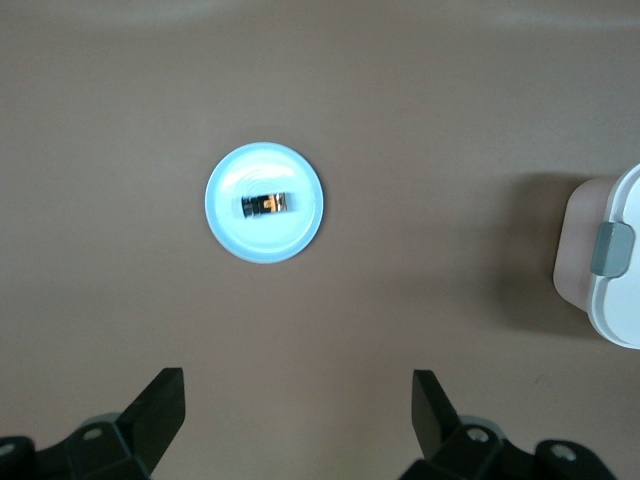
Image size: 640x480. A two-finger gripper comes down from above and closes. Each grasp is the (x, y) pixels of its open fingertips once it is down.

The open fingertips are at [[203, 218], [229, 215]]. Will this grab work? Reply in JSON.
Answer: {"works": true}

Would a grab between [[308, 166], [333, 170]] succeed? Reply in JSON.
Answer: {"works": false, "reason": "finger_hits_object"}

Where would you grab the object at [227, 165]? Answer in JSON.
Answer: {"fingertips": [[252, 138], [258, 168]]}

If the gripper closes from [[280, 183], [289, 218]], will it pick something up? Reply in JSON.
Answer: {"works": true}

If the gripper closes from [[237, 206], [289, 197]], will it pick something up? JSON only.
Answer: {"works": true}

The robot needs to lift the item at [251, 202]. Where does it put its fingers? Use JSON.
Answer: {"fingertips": [[261, 189], [265, 221]]}

